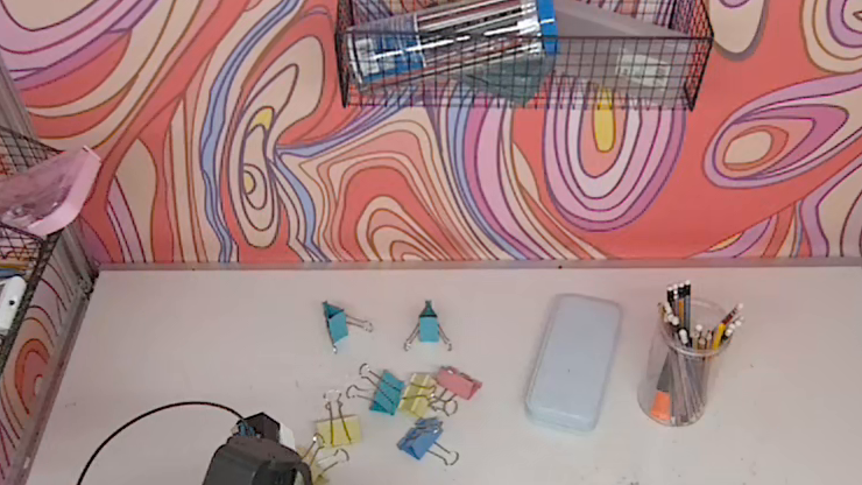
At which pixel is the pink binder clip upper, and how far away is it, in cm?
(463, 387), 107.9 cm
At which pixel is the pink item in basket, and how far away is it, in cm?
(42, 197), 78.6 cm
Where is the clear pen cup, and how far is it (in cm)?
(689, 338), 93.2 cm
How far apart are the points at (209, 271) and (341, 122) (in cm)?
32.6
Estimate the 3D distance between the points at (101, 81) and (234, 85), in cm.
15.8
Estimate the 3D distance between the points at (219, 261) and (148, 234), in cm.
10.4
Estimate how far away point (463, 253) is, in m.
1.255
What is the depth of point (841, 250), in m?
1.267
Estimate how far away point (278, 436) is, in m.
0.744
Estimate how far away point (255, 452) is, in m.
0.611
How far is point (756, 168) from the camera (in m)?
1.154
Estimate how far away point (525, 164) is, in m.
1.149
